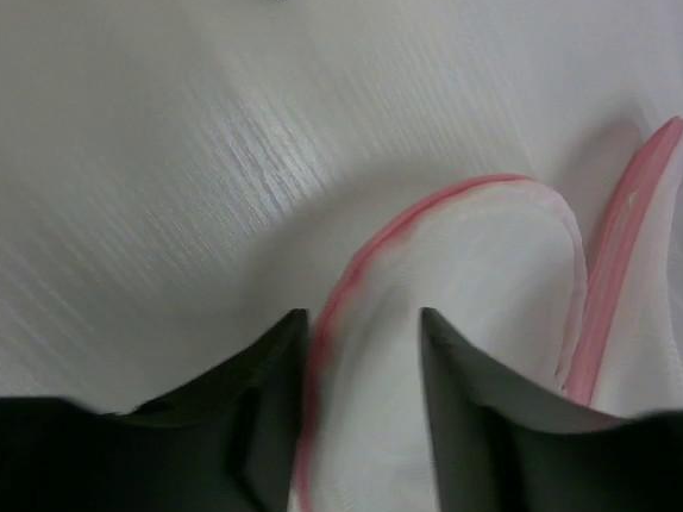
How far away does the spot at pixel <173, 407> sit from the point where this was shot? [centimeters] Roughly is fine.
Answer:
about 7 centimeters
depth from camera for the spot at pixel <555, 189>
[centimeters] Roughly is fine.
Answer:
about 21 centimeters
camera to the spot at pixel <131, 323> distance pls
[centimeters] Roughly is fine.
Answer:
about 13 centimeters
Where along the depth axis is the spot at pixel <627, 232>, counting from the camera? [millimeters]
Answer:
about 221 millimeters
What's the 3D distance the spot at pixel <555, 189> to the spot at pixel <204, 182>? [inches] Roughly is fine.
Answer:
about 6 inches
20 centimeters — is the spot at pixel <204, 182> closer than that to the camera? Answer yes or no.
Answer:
yes
